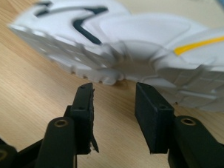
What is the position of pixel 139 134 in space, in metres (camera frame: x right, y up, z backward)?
(0.028, -0.053, -0.170)

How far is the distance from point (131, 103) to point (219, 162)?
0.124 metres

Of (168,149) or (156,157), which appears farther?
(156,157)

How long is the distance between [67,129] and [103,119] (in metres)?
0.110

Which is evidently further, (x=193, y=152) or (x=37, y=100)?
(x=37, y=100)

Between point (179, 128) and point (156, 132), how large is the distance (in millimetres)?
12

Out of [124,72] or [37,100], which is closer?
[124,72]

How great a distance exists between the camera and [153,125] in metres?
0.079

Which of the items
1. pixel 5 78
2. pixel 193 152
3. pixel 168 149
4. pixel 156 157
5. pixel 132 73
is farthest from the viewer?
pixel 5 78

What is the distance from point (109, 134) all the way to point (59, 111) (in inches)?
2.42

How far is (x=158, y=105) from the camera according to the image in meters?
0.079

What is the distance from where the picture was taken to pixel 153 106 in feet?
0.260

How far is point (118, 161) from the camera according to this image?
0.546ft

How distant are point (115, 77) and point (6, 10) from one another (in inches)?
6.97

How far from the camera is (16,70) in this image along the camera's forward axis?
188 mm

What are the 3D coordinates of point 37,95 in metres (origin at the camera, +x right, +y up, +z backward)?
(-0.086, -0.013, -0.181)

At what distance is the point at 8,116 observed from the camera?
0.178 meters

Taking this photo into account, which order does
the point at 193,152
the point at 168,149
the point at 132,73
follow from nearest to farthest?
the point at 193,152, the point at 168,149, the point at 132,73

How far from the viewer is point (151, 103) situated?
0.082 metres

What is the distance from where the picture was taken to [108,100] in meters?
0.177

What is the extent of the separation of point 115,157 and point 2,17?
223 millimetres

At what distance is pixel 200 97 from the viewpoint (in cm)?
12.5

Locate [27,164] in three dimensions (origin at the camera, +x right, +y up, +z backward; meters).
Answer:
(-0.034, -0.032, -0.061)
